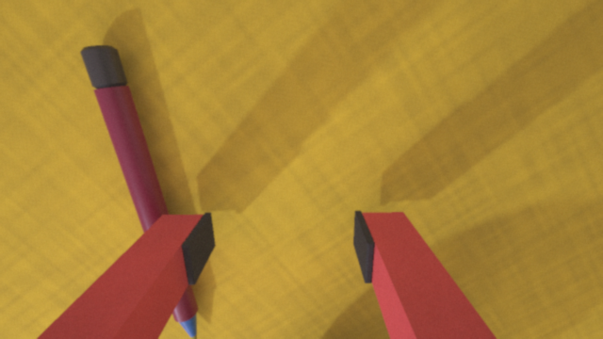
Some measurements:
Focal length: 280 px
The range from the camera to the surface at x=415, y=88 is 8.9 centimetres.
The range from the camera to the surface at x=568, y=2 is 8.2 centimetres.
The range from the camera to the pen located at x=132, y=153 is 8.5 centimetres.
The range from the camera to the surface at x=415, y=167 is 9.7 centimetres.
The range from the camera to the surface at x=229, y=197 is 9.9 centimetres.
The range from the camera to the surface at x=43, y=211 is 9.9 centimetres.
